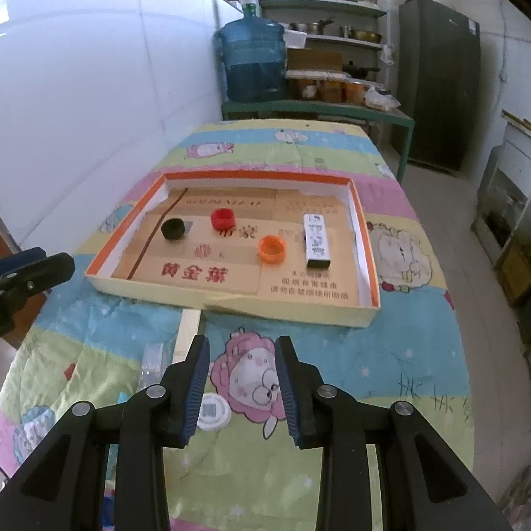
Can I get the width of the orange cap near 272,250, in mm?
~31 mm

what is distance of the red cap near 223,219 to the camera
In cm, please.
~30.6 cm

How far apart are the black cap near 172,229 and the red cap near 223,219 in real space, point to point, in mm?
~64 mm

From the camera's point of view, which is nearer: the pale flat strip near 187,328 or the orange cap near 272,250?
the pale flat strip

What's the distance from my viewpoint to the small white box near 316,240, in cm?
~27.2 cm

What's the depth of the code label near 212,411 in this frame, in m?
~0.169 m

